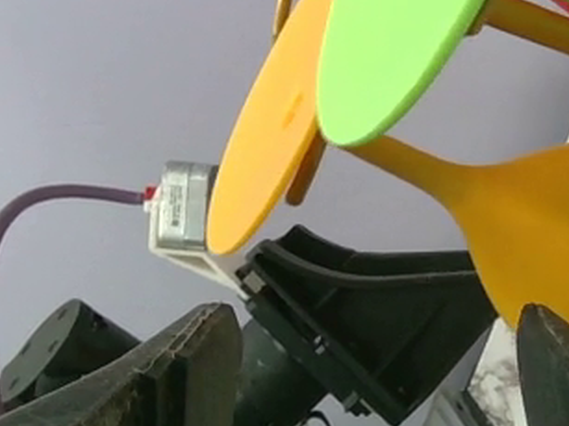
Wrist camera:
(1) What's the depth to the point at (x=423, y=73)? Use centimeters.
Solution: 9.0cm.
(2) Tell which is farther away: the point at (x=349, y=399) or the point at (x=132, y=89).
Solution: The point at (x=132, y=89).
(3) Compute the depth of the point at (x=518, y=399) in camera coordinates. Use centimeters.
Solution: 62.9cm.
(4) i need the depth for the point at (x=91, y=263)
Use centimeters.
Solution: 68.3cm.
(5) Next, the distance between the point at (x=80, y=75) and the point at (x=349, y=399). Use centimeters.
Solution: 41.1cm.
